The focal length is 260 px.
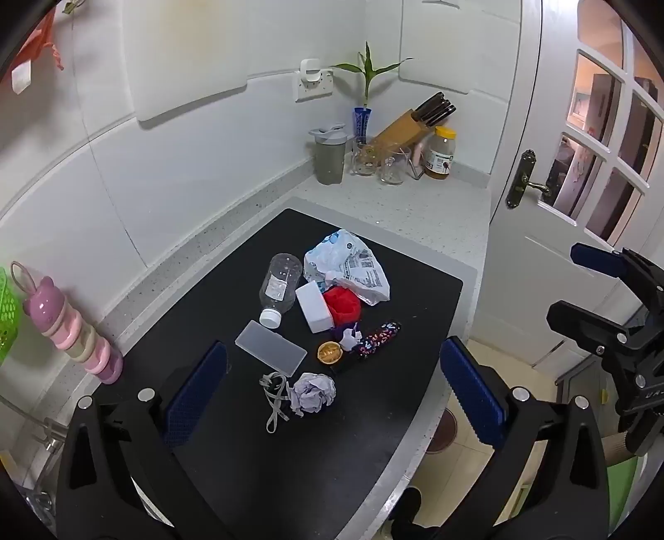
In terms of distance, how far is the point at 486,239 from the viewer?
56.6 cm

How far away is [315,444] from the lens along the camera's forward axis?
27.5 centimetres

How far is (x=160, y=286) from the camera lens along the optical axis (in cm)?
42.3

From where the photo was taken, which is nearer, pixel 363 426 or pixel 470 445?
pixel 363 426

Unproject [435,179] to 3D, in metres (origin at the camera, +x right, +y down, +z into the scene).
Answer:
(0.350, -0.299, 0.764)

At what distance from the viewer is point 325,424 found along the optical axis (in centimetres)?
29.5

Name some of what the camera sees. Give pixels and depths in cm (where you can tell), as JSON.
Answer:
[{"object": "small orange cap", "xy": [330, 353], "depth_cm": 36.1}, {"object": "tangled grey cord", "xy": [276, 393]}, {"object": "pink stacked container", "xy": [73, 328]}, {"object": "counter", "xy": [415, 208], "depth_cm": 63.8}, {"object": "blue vase", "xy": [362, 121], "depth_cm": 78.6}, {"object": "white box", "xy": [313, 308], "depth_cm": 37.3}]

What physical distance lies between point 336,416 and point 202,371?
11.00 inches

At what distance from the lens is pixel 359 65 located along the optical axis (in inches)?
26.27

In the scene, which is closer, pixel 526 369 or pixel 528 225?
pixel 528 225

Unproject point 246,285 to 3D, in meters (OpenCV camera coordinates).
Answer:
(-0.156, 0.029, 0.454)

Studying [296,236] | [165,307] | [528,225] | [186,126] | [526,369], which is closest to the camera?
[186,126]

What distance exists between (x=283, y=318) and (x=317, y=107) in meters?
0.582

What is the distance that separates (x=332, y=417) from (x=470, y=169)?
33.27 inches

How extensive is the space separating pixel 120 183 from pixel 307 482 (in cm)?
50.5

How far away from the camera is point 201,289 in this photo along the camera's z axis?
443mm

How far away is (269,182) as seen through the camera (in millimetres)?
601

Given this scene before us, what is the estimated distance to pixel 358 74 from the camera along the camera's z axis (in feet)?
2.285
